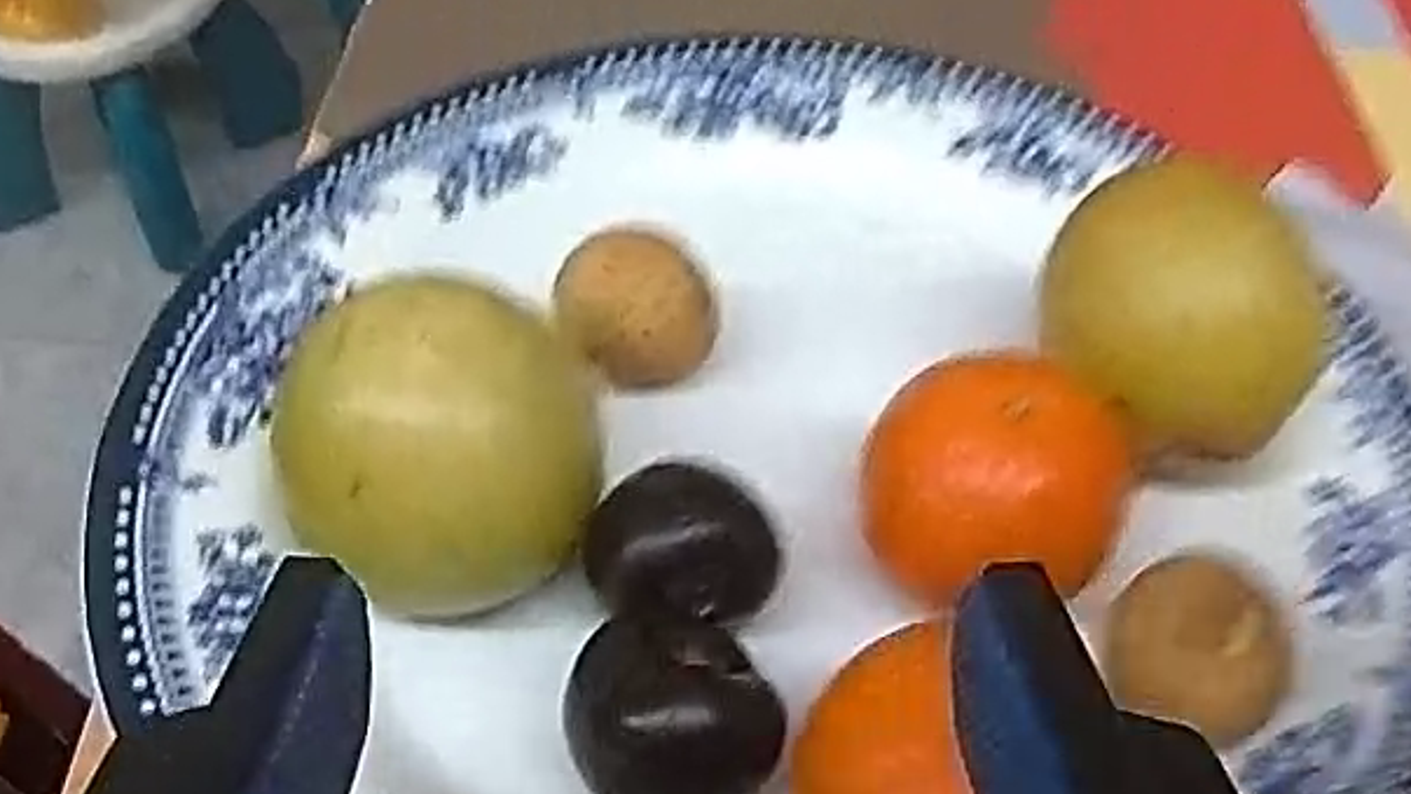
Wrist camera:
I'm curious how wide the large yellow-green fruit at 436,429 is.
roughly 46mm

